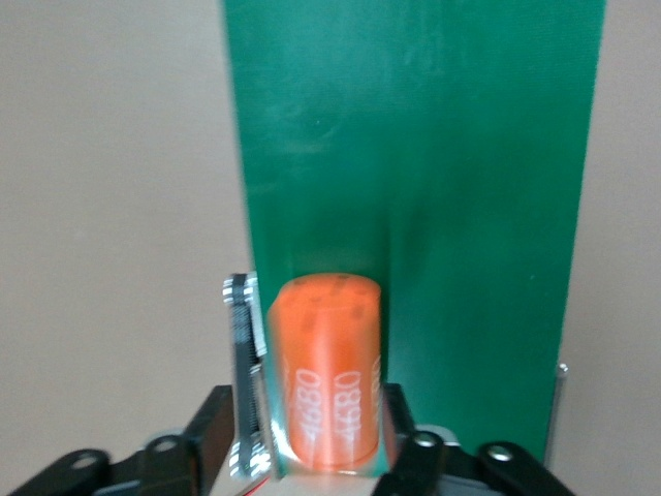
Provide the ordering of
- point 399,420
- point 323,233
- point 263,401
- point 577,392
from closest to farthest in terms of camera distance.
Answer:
point 399,420
point 323,233
point 263,401
point 577,392

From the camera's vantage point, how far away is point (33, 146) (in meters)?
0.259

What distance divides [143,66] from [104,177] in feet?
0.247

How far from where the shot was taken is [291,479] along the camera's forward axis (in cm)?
32.6

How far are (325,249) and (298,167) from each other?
39mm

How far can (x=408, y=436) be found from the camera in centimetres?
11.7

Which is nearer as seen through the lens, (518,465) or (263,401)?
(518,465)

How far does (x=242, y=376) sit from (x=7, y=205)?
8.04 inches

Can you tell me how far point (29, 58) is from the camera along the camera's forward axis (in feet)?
0.795

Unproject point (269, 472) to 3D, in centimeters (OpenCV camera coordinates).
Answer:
(-4.0, 13.4, 24.3)

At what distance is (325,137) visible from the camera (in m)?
0.171

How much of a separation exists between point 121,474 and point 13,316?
26.8 centimetres

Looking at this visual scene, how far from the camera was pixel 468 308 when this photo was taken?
0.189m

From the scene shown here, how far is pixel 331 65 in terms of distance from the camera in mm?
162

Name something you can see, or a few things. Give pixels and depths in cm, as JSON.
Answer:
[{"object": "orange cylinder", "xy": [325, 373], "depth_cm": 13.5}, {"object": "long dark-green conveyor belt", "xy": [434, 155], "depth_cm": 16.9}]

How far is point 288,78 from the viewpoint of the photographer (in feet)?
0.541

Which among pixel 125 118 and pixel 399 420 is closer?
pixel 399 420

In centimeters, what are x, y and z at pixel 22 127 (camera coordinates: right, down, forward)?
(-20.1, -8.0, 25.6)
